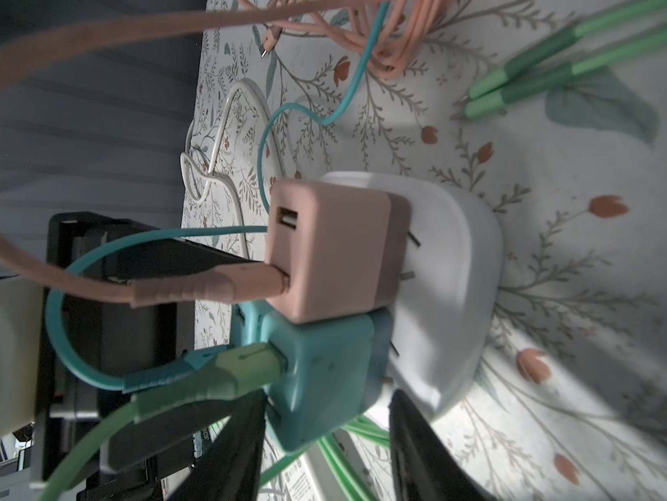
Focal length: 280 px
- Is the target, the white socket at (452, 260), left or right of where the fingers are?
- From what I can see, right.
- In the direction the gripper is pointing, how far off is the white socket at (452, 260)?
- 1.9cm forward.
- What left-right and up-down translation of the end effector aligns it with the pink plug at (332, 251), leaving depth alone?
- Move 0.2cm to the right and 4.8cm up.
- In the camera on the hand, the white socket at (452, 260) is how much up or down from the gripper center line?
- About 4.1cm up.
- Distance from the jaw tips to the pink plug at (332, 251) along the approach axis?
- Around 1.3cm to go.
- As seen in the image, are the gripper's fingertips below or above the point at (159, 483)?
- In the image, the gripper's fingertips are above the point at (159, 483).
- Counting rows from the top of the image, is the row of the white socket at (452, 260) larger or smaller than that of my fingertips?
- The row number is smaller for the white socket at (452, 260).
